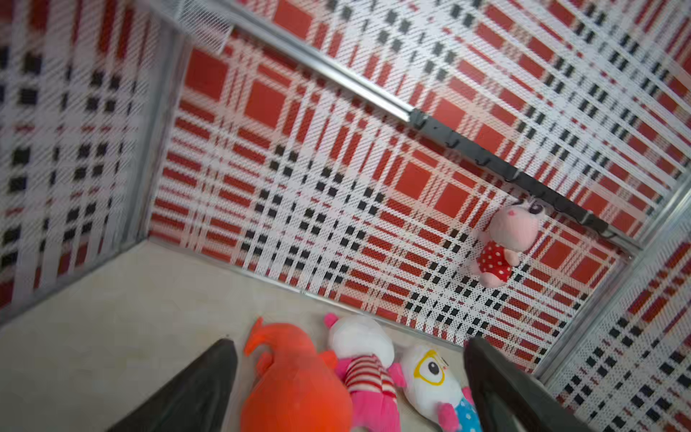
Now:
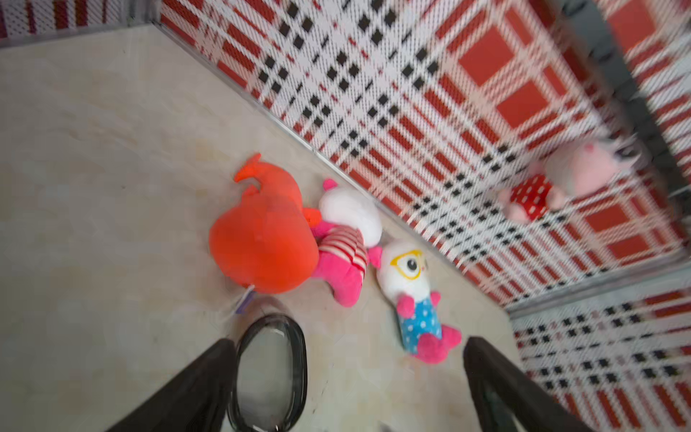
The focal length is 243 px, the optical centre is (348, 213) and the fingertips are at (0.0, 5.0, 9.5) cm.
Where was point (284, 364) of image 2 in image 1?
out of view
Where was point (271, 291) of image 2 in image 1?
out of view
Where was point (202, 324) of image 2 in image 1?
out of view
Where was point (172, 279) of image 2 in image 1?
out of view
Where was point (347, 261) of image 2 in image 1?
[378, 392]
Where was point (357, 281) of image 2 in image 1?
[394, 411]
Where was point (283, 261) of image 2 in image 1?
[327, 422]
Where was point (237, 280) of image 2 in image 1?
out of view
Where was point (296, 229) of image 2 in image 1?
[325, 380]
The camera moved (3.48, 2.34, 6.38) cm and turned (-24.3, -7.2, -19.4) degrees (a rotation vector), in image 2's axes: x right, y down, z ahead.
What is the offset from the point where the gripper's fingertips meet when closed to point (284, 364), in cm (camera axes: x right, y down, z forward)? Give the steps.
Match in image 1: out of view, so can't triangulate
Estimated depth ≈ 29.0 cm
Right of the camera ≈ -7.7 cm
Down from the camera ≈ 16.8 cm
Offset = (right, down, depth) - fingertips = (-7.7, 16.8, 29.0) - (0.0, 5.0, 9.5) = (-7.7, 11.8, 19.5) cm
Would closing now pinch that exact spot? no
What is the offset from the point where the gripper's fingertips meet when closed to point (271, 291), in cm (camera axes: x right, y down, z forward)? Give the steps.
Match in image 1: out of view, so can't triangulate
Estimated depth ≈ 26.3 cm
Right of the camera ≈ -8.4 cm
Down from the camera ≈ 7.8 cm
Offset = (right, down, depth) - fingertips = (-8.4, 7.8, 26.3) - (0.0, 5.0, 9.5) = (-8.4, 2.8, 16.8) cm
Would closing now pinch that exact spot? no
